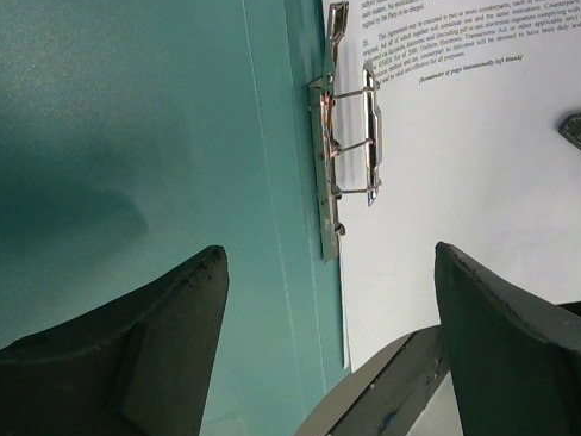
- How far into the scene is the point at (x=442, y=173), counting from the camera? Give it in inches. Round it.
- About 11 in.
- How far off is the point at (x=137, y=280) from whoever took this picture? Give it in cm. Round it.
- It's 16 cm away.
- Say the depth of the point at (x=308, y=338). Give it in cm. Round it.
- 26 cm.
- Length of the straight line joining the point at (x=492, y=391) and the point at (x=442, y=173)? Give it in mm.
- Close to 197 mm.
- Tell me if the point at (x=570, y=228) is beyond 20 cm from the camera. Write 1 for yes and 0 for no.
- 1
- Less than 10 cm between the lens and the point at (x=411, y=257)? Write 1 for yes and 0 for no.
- 0
